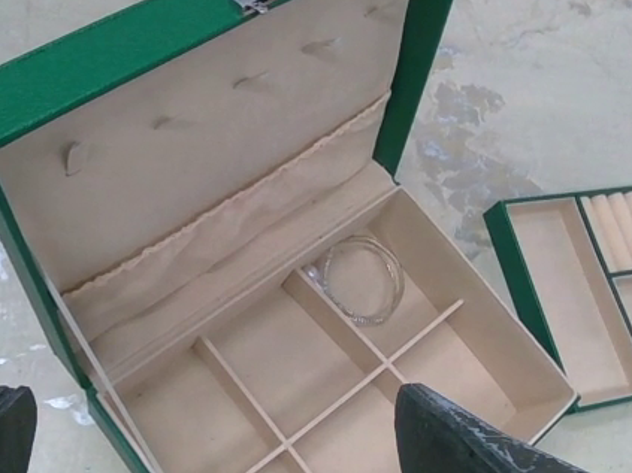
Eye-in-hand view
Query: camera to pixel [186, 146] longer than camera to pixel [505, 279]?
Result: nope
Query: camera to pixel [369, 5] longer than camera to pixel [220, 294]?
Result: nope
Query: camera to pixel [106, 363] longer than camera to pixel [0, 127]?
Result: yep
Query: Along the viewing direction, how far away is pixel [313, 326]?
Result: Pixel [313, 326] appears at a camera distance of 0.411 m.
